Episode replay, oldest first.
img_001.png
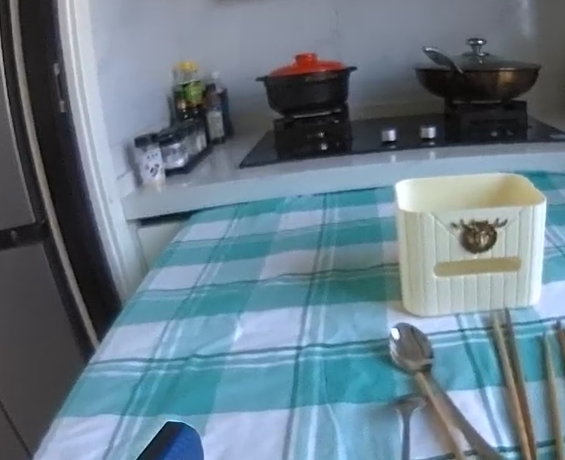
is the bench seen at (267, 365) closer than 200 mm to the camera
no
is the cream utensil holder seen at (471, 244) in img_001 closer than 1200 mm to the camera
yes
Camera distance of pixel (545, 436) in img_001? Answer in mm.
332 mm
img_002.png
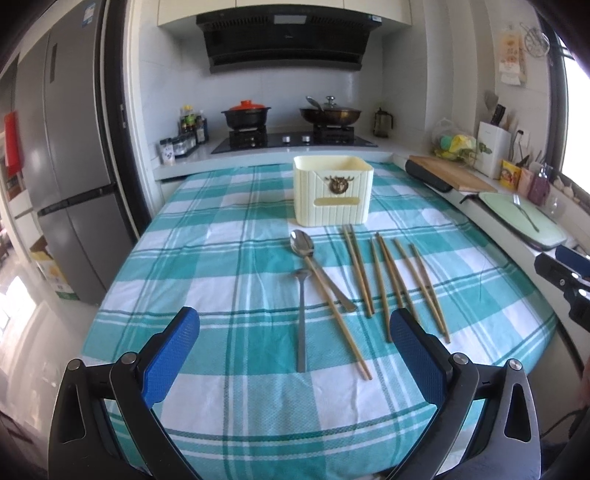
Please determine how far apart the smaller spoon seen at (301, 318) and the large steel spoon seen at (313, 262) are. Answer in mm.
119 mm
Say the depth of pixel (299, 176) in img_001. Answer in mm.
985 mm
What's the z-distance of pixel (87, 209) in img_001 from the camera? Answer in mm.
980 mm
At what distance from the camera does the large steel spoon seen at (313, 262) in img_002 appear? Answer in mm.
391 mm
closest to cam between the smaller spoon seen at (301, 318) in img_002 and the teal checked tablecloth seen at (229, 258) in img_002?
the smaller spoon
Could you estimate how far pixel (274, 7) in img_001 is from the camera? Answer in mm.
1410 mm
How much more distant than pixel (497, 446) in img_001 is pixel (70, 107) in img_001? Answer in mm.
576 mm
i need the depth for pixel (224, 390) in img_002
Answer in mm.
208 mm
